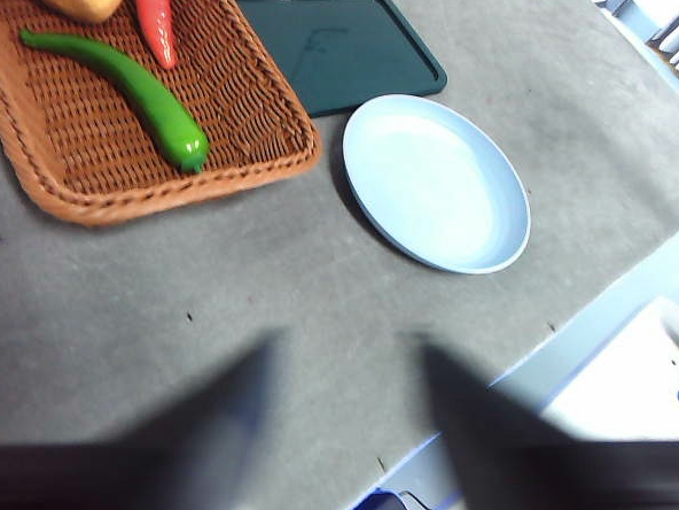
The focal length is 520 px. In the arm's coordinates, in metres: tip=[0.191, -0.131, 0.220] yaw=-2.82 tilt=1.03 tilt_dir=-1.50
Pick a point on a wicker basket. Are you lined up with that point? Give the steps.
Wicker basket: pixel (40, 156)
Where the gripper would land, going straight down: (205, 491)
Offset right in the picture ≈ -0.127 m
Offset up in the picture ≈ 0.155 m
Picture right, in the arm's axes = (cos(yaw), sin(yaw)) = (cos(-2.82), sin(-2.82)) = (-0.949, -0.316)
Picture up, in the arm's axes = (-sin(yaw), cos(yaw)) = (0.316, -0.949)
Move = offset right × picture right + offset up × picture up = -0.127 × (-0.949, -0.316) + 0.155 × (0.316, -0.949) = (0.170, -0.107) m
Target = tip + move = (0.191, -0.131) + (0.170, -0.107) = (0.361, -0.238) m
Length of the move = √(0.170² + (-0.107)²) = 0.201 m
Lined up (within 0.02 m)? 0.201 ≥ 0.02, so no
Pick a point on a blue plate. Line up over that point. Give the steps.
Blue plate: pixel (435, 185)
Where the gripper would land, going straight down: (205, 491)
Offset right in the picture ≈ 0.175 m
Offset up in the picture ≈ 0.277 m
Picture right, in the arm's axes = (cos(yaw), sin(yaw)) = (cos(-2.82), sin(-2.82)) = (-0.949, -0.316)
Picture up, in the arm's axes = (-sin(yaw), cos(yaw)) = (0.316, -0.949)
Move = offset right × picture right + offset up × picture up = 0.175 × (-0.949, -0.316) + 0.277 × (0.316, -0.949) = (-0.079, -0.318) m
Target = tip + move = (0.191, -0.131) + (-0.079, -0.318) = (0.112, -0.449) m
Length of the move = √((-0.079)² + (-0.318)²) = 0.328 m
Lined up already (within 0.02 m)? 0.328 ≥ 0.02, so no
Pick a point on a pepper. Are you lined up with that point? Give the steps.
Pepper: pixel (126, 83)
Where the gripper would land, going straight down: (205, 491)
Offset right in the picture ≈ -0.102 m
Offset up in the picture ≈ 0.252 m
Picture right, in the arm's axes = (cos(yaw), sin(yaw)) = (cos(-2.82), sin(-2.82)) = (-0.949, -0.316)
Picture up, in the arm's axes = (-sin(yaw), cos(yaw)) = (0.316, -0.949)
Move = offset right × picture right + offset up × picture up = -0.102 × (-0.949, -0.316) + 0.252 × (0.316, -0.949) = (0.176, -0.207) m
Target = tip + move = (0.191, -0.131) + (0.176, -0.207) = (0.367, -0.338) m
Length of the move = √(0.176² + (-0.207)²) = 0.272 m
Lined up (within 0.02 m)? 0.272 ≥ 0.02, so no
